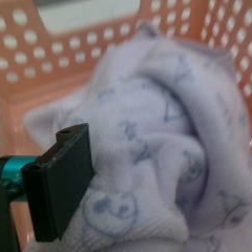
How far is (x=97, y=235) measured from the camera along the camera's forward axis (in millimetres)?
85

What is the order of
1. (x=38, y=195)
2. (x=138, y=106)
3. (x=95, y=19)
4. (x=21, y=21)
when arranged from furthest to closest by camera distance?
(x=95, y=19), (x=21, y=21), (x=138, y=106), (x=38, y=195)

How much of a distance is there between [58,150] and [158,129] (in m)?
0.050

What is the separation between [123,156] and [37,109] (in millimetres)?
124

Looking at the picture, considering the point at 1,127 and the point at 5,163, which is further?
the point at 1,127

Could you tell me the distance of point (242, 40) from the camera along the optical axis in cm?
16.8

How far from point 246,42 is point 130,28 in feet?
0.325

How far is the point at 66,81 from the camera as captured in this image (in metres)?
0.225

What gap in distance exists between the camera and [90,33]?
0.651ft

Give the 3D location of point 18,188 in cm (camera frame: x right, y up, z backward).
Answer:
(-3.3, -2.0, -7.6)

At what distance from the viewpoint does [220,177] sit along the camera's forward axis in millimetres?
106

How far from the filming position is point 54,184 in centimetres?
7.0

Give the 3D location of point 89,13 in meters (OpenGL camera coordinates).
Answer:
(-0.044, 0.139, -0.286)

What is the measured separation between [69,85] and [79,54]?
0.032 metres

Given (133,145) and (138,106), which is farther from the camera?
(138,106)

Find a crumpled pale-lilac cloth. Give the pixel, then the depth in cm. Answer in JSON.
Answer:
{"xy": [167, 157], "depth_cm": 9.9}

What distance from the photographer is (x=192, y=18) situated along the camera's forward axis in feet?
0.689

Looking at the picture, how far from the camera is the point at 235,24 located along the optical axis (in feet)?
0.558
